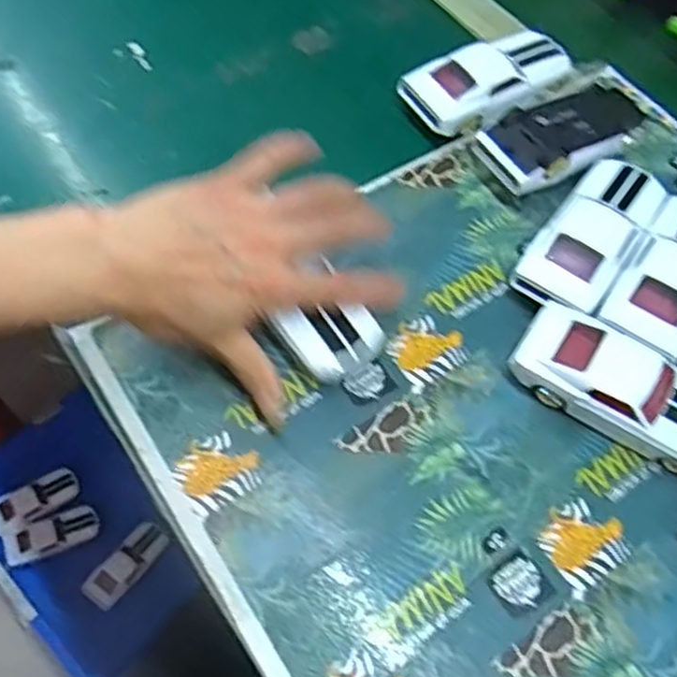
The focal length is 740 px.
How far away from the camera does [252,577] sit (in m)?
0.384

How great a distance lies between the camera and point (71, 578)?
3.539 feet

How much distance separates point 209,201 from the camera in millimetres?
407

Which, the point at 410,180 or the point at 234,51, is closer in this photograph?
the point at 410,180

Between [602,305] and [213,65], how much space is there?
342 millimetres

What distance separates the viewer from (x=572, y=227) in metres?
0.472

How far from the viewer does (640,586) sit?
15.34 inches

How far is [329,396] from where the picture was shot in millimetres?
439

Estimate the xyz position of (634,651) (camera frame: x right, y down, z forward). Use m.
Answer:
(0.149, 0.157, 0.373)

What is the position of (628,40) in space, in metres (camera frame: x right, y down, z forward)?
(0.239, -0.245, 0.619)

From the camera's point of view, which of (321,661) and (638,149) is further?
(638,149)

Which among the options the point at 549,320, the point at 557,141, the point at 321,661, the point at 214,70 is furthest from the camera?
the point at 214,70

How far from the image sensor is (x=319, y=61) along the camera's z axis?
590 mm

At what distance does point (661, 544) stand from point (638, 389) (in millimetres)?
84

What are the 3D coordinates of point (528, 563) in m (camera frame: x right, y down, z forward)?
(0.101, 0.119, 0.394)

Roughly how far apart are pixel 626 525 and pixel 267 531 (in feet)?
0.641

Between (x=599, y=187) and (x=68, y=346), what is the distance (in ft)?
1.167

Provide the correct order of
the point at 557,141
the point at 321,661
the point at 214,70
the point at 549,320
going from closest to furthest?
the point at 321,661 < the point at 549,320 < the point at 557,141 < the point at 214,70

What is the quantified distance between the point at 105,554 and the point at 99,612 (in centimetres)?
8.1

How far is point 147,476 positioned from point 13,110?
1.032ft

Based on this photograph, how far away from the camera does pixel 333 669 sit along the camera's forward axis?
36.4 cm

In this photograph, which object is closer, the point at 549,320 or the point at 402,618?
the point at 402,618

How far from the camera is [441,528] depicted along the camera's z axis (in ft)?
1.315
